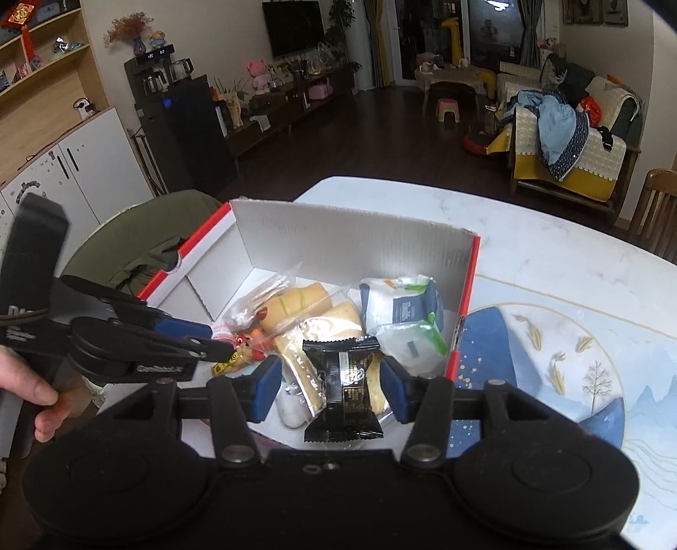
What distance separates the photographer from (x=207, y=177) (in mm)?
2051

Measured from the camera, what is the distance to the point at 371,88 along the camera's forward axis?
151.22 inches

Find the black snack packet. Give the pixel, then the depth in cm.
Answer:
(343, 382), 21.4 cm

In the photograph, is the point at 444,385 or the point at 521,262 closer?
the point at 444,385

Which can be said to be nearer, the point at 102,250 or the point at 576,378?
the point at 576,378

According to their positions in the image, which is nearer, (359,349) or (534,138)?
(359,349)

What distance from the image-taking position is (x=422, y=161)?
2087 millimetres

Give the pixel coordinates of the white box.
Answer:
[347, 241]

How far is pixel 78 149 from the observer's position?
1163 mm

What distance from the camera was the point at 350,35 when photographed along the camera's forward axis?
3211 millimetres

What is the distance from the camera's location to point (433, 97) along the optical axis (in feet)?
9.13

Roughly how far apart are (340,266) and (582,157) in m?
1.74

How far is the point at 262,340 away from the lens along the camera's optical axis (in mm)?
320

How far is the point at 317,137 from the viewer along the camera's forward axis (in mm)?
2658

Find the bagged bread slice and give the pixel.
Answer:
(338, 322)

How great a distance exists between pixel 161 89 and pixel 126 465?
7.830 ft

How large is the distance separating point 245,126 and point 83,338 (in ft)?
8.49

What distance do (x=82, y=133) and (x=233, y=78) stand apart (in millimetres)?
1620

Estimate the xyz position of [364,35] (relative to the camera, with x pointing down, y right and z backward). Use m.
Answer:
(-3.482, 0.452, -3.248)

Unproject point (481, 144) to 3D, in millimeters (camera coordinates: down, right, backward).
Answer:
(-1083, 1107, -1968)
